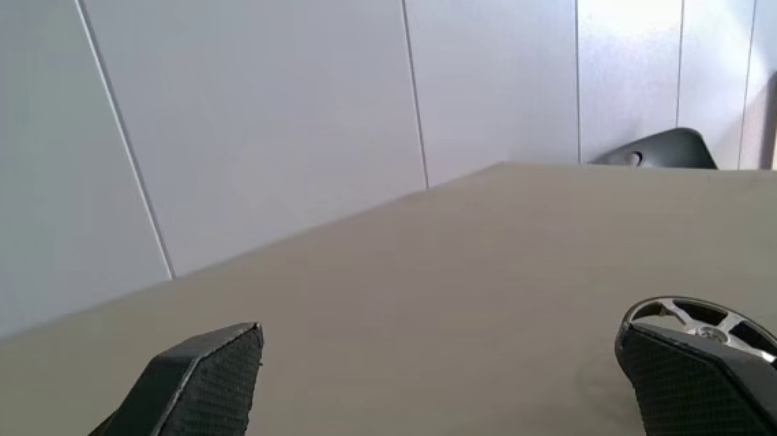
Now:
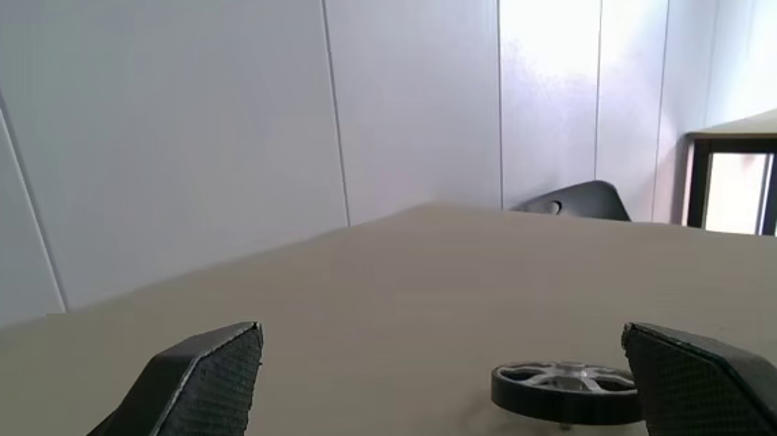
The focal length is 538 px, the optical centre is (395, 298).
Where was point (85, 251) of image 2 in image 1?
[187, 224]
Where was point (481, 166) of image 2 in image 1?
[557, 121]
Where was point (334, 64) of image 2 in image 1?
[408, 25]
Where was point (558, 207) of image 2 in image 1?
[638, 158]
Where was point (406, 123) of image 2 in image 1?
[481, 80]
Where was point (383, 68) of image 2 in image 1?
[456, 26]
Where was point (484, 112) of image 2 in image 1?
[560, 63]
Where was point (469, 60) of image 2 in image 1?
[543, 9]
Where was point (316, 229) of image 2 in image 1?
[396, 193]
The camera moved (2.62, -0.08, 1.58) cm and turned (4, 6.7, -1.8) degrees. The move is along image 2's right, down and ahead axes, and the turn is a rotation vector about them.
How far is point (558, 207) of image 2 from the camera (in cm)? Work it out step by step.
Same point in image 1: (638, 158)
Lens distortion: small
Corrected for the turn = (638, 158) rotated by (-4, -6.7, 1.8) degrees = (566, 209)
Shift in x = 566 - 558 = 8 px, too small to triangulate
Depth ≈ 110.9 cm
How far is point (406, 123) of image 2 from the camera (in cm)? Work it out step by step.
Same point in image 1: (481, 80)
Lens distortion: small
Corrected for the turn = (481, 80) rotated by (-4, -6.7, 1.8) degrees = (422, 127)
Shift in x = 422 - 406 = 16 px
Pixels from centre = 422 - 395 = 27 px
Depth = (focal length · move right - pixels from centre · move ahead) / shift = (538 · 2.62 - 27 · 1.58) / 16 = (1409.56 - 42.66) / 16 = 1366.9 / 16 = 85.4 cm
